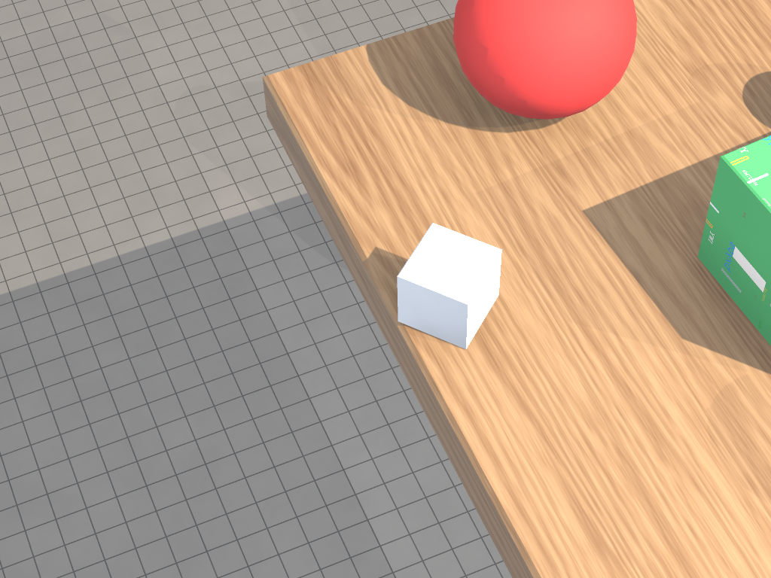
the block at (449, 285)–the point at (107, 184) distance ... 1.33 metres
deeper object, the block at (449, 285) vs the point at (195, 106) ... the point at (195, 106)
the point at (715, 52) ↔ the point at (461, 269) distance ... 0.20 metres
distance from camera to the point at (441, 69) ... 0.71 metres
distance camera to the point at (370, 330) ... 1.73 metres
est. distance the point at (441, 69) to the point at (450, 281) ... 0.15 metres
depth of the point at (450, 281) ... 0.60 metres
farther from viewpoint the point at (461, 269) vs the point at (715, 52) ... the point at (715, 52)
